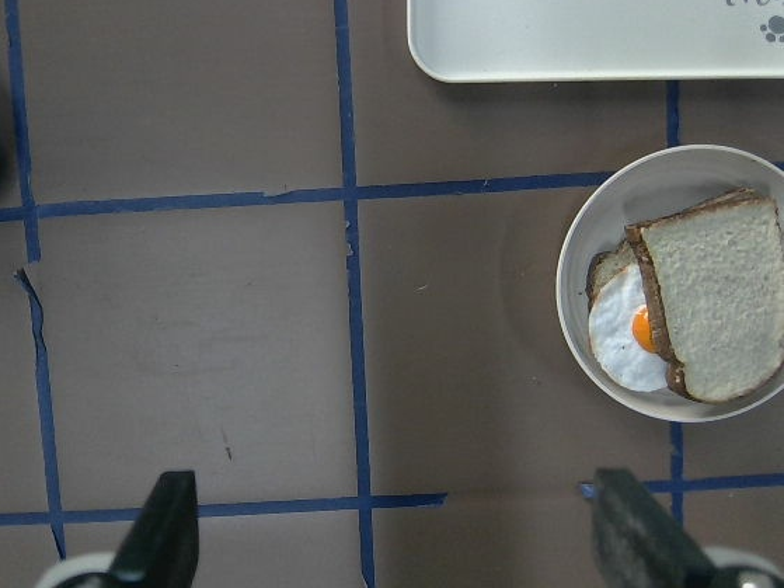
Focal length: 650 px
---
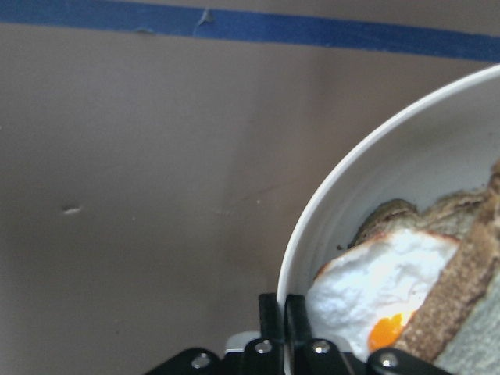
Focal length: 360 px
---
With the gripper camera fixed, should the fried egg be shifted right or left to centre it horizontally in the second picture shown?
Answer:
left
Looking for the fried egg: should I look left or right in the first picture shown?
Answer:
right
